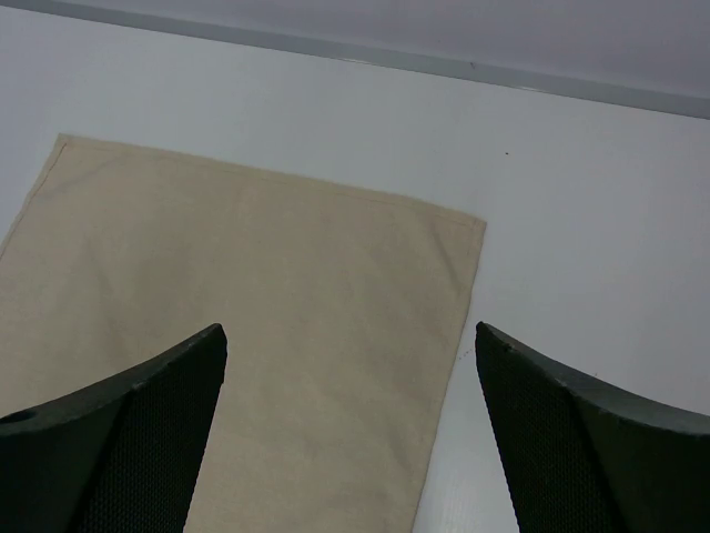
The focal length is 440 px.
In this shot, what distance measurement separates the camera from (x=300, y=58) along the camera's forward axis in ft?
1.609

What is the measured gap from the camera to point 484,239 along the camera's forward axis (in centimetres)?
40.6

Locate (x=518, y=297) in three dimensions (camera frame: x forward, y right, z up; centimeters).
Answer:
(38.8, 14.8, -2.6)

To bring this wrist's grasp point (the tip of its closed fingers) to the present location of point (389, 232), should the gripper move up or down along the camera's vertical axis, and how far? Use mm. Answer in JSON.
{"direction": "up", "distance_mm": 54}

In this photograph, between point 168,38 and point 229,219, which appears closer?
point 229,219

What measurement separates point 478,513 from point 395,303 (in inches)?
7.20

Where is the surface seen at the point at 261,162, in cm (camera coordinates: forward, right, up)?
(45.6, -9.7, 11.1)

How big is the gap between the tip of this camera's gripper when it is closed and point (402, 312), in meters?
0.251

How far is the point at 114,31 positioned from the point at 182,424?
59.8 centimetres

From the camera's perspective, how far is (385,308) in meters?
0.398

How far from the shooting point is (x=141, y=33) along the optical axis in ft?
1.736

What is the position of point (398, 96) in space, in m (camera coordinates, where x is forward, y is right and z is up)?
(0.461, 0.049, 0.183)

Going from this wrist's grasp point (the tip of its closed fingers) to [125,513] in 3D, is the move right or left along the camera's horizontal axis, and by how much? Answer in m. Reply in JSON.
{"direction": "left", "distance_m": 0.042}

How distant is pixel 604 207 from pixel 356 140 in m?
0.248

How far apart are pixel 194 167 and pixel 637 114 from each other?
455 millimetres

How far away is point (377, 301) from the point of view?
1.312 feet

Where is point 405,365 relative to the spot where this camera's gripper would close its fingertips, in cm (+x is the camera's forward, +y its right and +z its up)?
(23.2, 4.8, -6.5)

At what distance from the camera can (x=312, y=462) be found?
14.48 inches

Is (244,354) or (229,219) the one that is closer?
(244,354)

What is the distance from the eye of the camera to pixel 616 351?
0.366m

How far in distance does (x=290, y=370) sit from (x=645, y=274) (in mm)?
328

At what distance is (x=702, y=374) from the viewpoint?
355 millimetres

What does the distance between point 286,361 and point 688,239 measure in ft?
1.242

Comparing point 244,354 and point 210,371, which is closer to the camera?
point 210,371

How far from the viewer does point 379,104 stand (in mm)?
460

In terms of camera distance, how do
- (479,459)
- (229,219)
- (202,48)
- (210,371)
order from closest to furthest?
(210,371) → (479,459) → (229,219) → (202,48)

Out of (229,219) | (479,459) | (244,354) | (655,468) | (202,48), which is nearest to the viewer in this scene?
(655,468)
